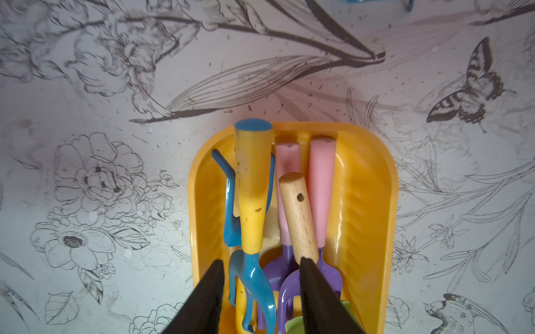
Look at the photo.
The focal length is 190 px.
**Question:** Should the gripper go up or down in the onboard camera view so it's aimed squarely at the rake located at (252, 191)?
**Answer:** Head up to aim at the rake located at (252, 191).

**Question:** fingertips to the rake located at (252, 191), forward component along the gripper's axis only?
**Answer:** 4.7 cm more.

**Question:** what's the side-to-side gap from the fingers to the rake located at (252, 191)
**Answer:** Approximately 0.8 cm left.

